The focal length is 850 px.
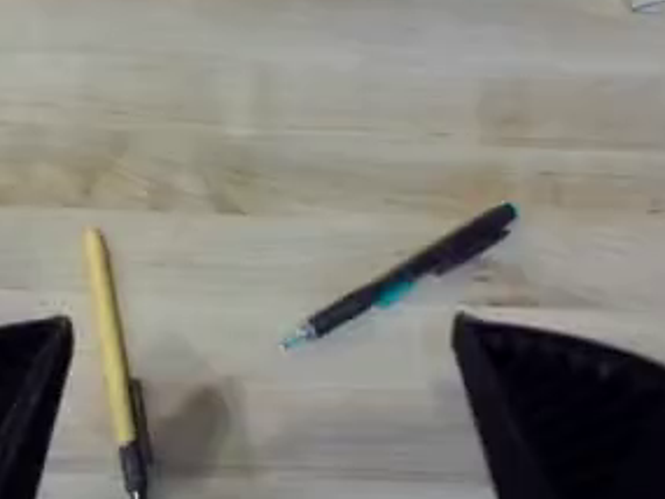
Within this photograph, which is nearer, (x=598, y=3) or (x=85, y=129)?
(x=85, y=129)

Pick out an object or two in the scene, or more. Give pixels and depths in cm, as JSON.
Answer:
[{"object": "dark pen", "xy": [397, 278], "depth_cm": 45.0}, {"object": "yellow-tan pen", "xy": [113, 353], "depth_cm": 42.1}]

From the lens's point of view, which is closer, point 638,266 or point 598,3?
point 638,266

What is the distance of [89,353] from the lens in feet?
1.401

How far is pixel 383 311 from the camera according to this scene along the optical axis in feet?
1.485

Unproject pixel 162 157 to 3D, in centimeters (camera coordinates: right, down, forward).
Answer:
(-9.3, -5.0, 46.0)

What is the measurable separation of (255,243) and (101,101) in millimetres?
118

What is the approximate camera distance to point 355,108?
0.481 m

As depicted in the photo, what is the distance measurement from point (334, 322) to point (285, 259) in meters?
0.043

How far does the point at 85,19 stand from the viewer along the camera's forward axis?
0.476 metres

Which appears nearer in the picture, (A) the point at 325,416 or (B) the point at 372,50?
(A) the point at 325,416

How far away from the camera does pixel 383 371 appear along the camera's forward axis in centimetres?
44.4

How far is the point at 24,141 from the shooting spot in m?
0.453

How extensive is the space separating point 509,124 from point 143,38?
212mm

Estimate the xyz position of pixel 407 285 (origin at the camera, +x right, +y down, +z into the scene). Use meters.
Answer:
(0.038, 0.019, 0.451)

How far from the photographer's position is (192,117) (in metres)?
0.468

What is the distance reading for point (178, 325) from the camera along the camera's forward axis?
437mm

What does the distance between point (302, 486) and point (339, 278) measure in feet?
0.356
